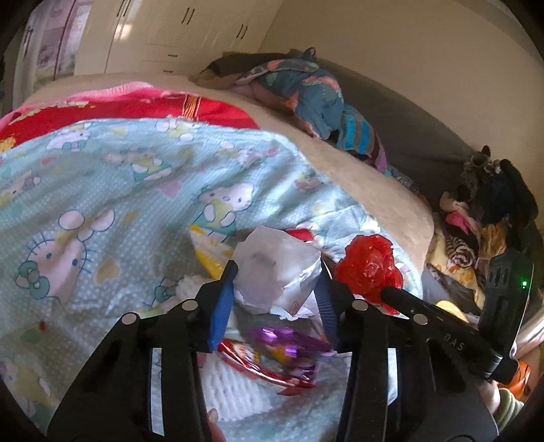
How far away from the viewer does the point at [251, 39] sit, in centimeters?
210.5 cm
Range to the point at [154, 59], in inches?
62.0 in
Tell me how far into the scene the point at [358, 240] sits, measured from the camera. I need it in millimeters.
172 mm
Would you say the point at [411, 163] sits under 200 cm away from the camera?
Yes
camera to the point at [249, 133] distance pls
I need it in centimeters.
50.5 cm
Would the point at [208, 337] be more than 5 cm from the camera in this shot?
Yes
